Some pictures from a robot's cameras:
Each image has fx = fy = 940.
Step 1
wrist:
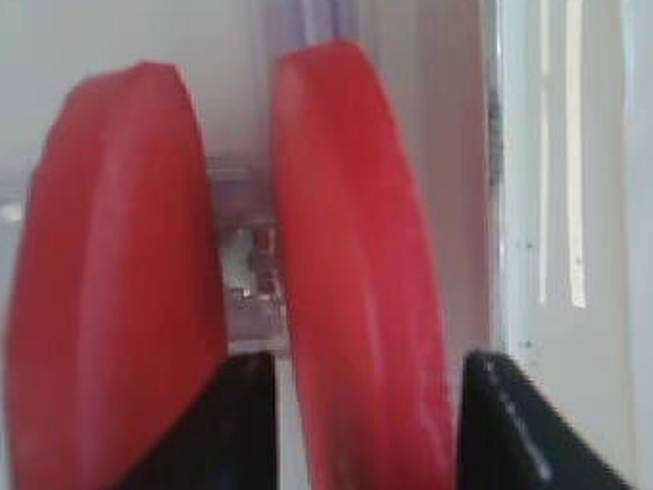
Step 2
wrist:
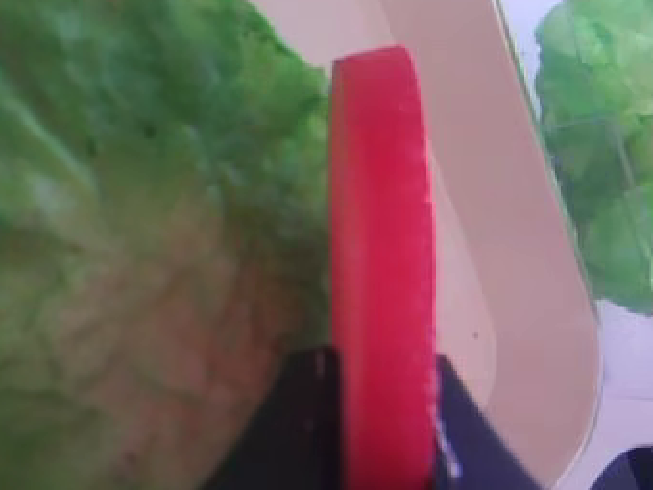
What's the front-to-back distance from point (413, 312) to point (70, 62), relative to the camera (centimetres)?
By about 4.9 centimeters.

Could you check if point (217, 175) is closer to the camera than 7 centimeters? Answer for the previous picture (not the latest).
no

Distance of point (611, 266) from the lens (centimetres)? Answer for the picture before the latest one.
It's roughly 17.4 centimeters from the lens.

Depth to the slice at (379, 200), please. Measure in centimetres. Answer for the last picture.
It's about 8.9 centimeters away.

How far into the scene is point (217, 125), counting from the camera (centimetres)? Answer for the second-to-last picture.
About 16.4 centimeters.

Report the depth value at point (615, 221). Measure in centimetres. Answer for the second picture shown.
Its depth is about 25.5 centimeters.

